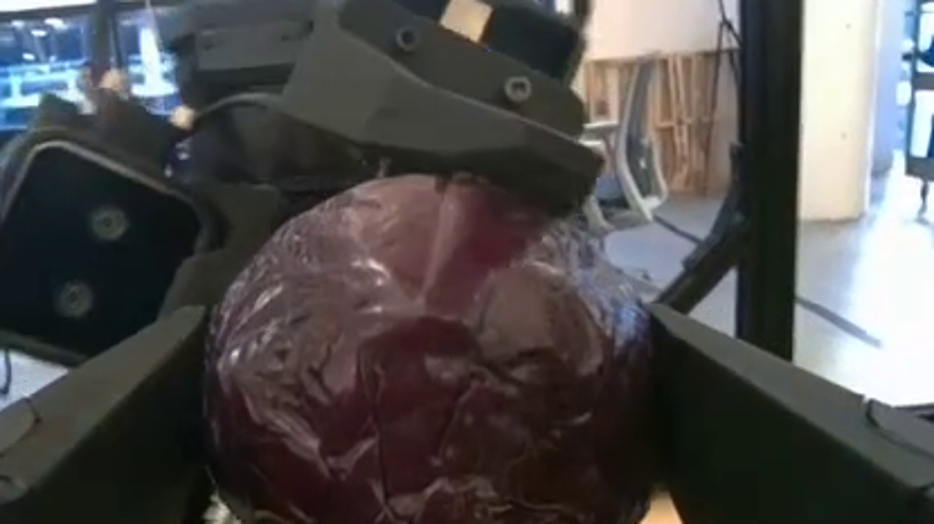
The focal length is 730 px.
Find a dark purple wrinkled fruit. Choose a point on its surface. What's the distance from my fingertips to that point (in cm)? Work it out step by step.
Where the fingertips would meet: pixel (434, 339), depth ≈ 11.0 cm
Dark purple wrinkled fruit: pixel (430, 351), depth ≈ 8.3 cm
Ahead = object depth − fingertip depth = 8.3 − 11.0 = -2.7 cm
Right of the fingertips ≈ -0.3 cm
Down from the fingertips ≈ -0.3 cm
Distance = √(ahead² + right² + down²) = √((-2.7)² + (-0.3)² + (-0.3)²) = 2.7 cm
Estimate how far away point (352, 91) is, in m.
0.13
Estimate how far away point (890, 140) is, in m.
4.24
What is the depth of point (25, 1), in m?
4.40
